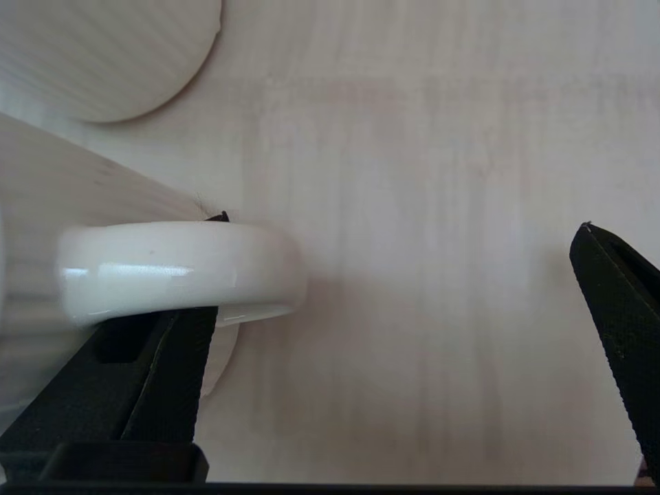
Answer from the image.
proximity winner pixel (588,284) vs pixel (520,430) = pixel (588,284)
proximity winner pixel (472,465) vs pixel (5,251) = pixel (5,251)
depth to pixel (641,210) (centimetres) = 13.2
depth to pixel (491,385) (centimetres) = 13.4
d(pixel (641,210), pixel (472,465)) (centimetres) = 9.7
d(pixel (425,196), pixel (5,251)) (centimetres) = 11.3
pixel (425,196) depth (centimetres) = 14.8
